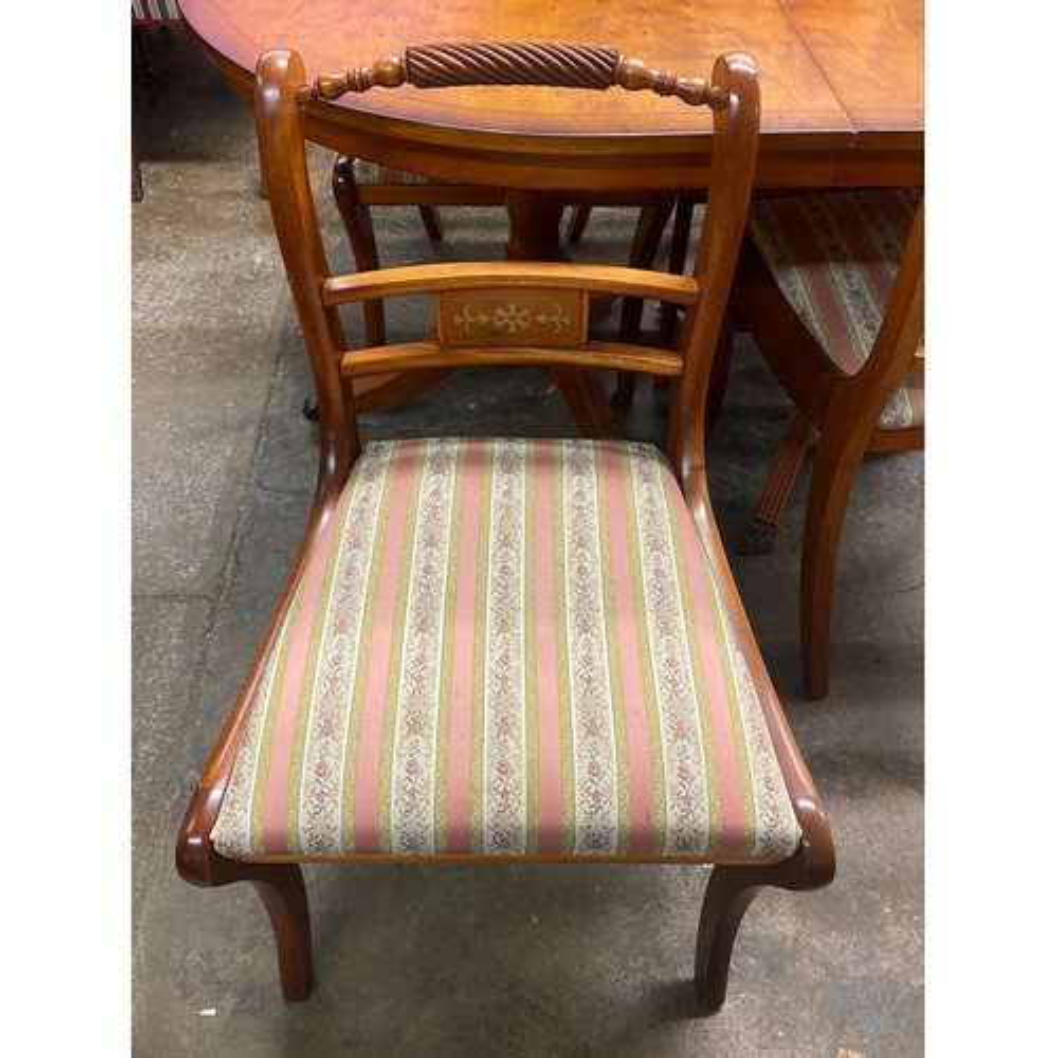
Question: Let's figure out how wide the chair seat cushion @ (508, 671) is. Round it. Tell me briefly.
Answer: My estimate is 0.4 m.

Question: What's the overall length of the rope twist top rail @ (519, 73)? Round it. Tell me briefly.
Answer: 0.4 m, roughly.

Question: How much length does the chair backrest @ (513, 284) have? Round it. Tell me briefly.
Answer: 0.4 m or so.

